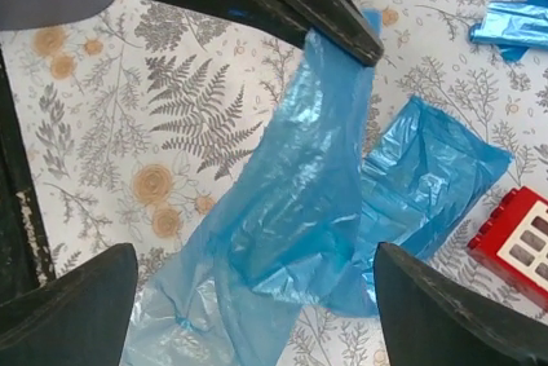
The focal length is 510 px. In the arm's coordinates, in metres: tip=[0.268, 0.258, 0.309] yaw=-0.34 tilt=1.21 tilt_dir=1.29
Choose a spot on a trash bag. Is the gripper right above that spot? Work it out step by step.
Trash bag: at (263, 287)
Where the gripper would land: (254, 254)
Error right in the image ~ 0.002 m
Error up in the image ~ -0.009 m
Image right, in the arm's axes = (cos(yaw), sin(yaw)) = (cos(-0.34), sin(-0.34)) = (0.943, -0.333)
Image up, in the arm's axes = (-sin(yaw), cos(yaw)) = (0.333, 0.943)
Move = error right * image right + error up * image up = 0.002 * (0.943, -0.333) + (-0.009) * (0.333, 0.943) = (-0.001, -0.009) m
Goal = tip + move = (0.268, 0.258) + (-0.001, -0.009) = (0.267, 0.249) m
Length of the move = sqrt((-0.001)**2 + (-0.009)**2) = 0.009 m
Lined up (within 0.02 m)? 0.009 < 0.02, so yes
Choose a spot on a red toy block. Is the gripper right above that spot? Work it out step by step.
Red toy block: at (533, 245)
Where the gripper would land: (254, 254)
Error right in the image ~ 0.170 m
Error up in the image ~ 0.054 m
Image right, in the arm's axes = (cos(yaw), sin(yaw)) = (cos(-0.34), sin(-0.34)) = (0.943, -0.333)
Image up, in the arm's axes = (-sin(yaw), cos(yaw)) = (0.333, 0.943)
Move = error right * image right + error up * image up = 0.170 * (0.943, -0.333) + 0.054 * (0.333, 0.943) = (0.178, -0.006) m
Goal = tip + move = (0.268, 0.258) + (0.178, -0.006) = (0.446, 0.252) m
Length of the move = sqrt(0.178**2 + (-0.006)**2) = 0.178 m
Lined up (within 0.02 m)? 0.178 >= 0.02, so no
